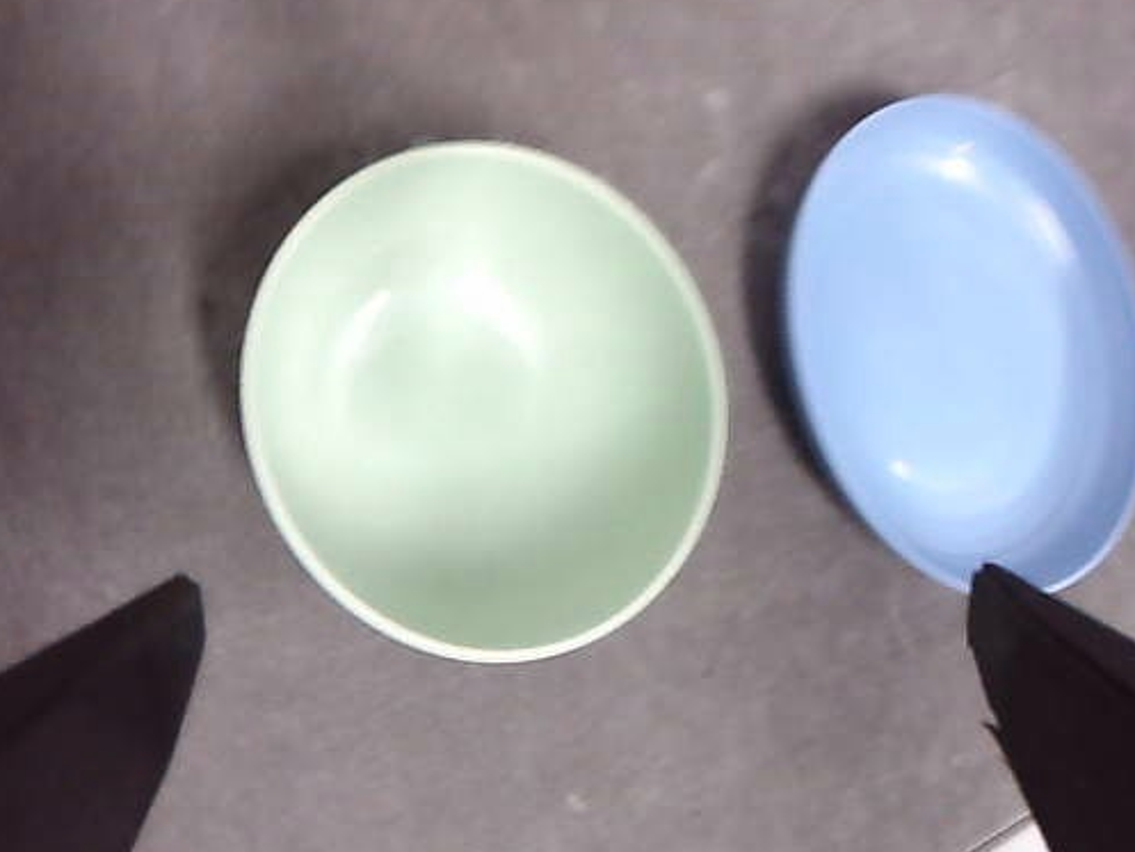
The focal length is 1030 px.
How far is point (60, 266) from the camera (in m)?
0.277
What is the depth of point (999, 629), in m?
0.112
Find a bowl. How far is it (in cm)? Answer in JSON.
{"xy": [485, 400], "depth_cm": 31.9}
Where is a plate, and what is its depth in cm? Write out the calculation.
Location: (969, 339)
Edges: (969, 99), (969, 581)
Size in the image = 581 − 99 = 482 px
Actual size ≈ 19.2 cm
Depth = focal length × actual size ÷ size in the image = 1030 × 19.2 ÷ 482 = 41.0 cm
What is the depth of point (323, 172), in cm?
31.8
